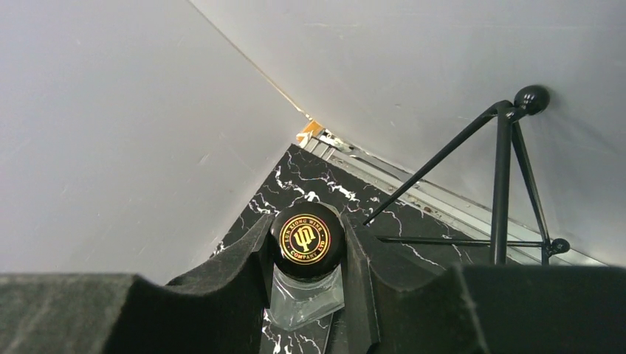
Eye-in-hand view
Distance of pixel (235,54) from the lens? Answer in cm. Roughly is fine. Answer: 45
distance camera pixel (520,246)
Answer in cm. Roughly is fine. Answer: 27
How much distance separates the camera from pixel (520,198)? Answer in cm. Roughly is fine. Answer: 25
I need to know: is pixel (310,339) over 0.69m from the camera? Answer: no
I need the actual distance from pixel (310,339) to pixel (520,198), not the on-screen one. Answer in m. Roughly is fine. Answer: 0.26
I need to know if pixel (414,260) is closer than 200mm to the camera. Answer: no
